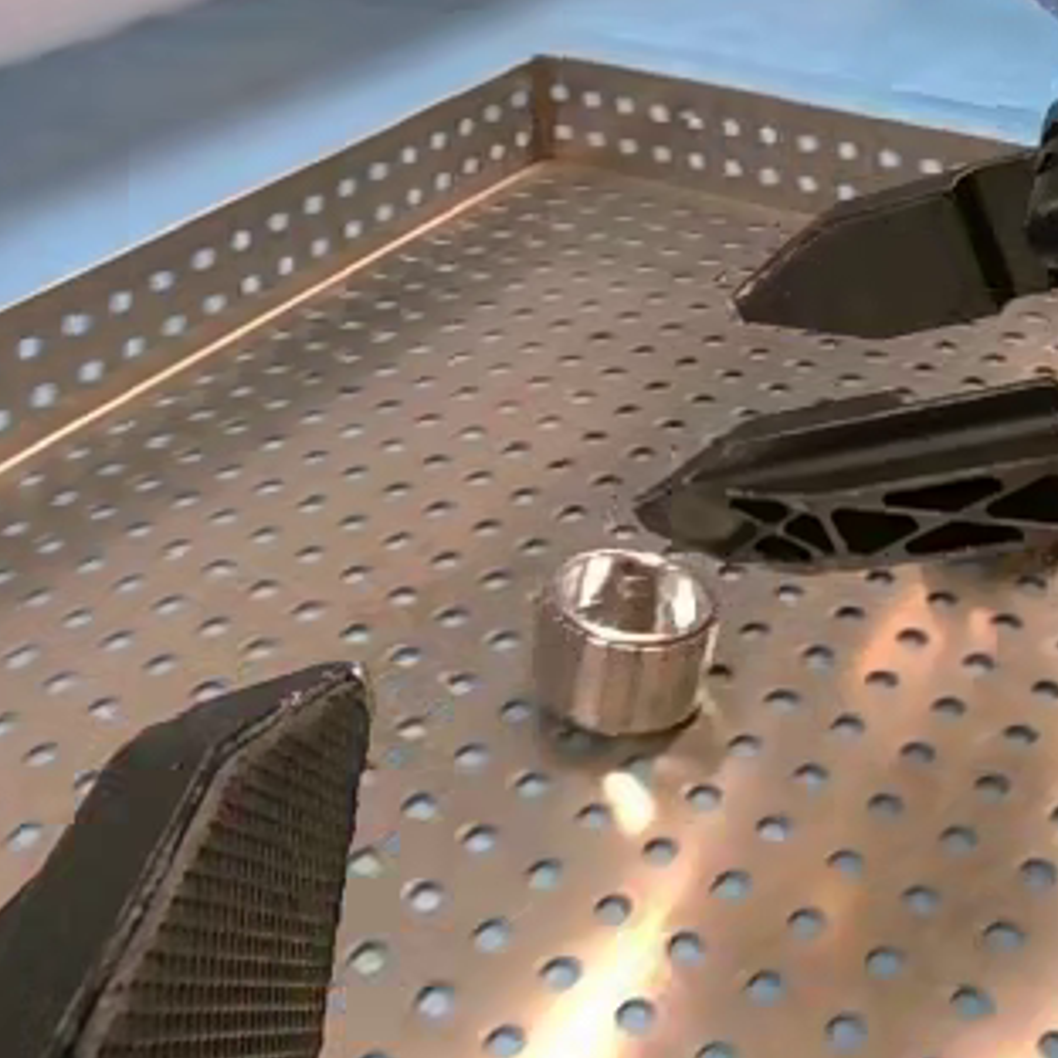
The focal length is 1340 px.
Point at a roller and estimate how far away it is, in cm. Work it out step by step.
Pixel: (622, 632)
Edges: (603, 737), (640, 550)
Size in the image = √((640 - 603)² + (737 - 550)²) = 191 px
Actual size ≈ 3.8 cm
Depth = focal length · actual size / size in the image = 1340 · 3.8 / 191 = 26.7 cm
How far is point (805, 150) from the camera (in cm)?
45.8
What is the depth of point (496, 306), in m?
0.410
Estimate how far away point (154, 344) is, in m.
0.370
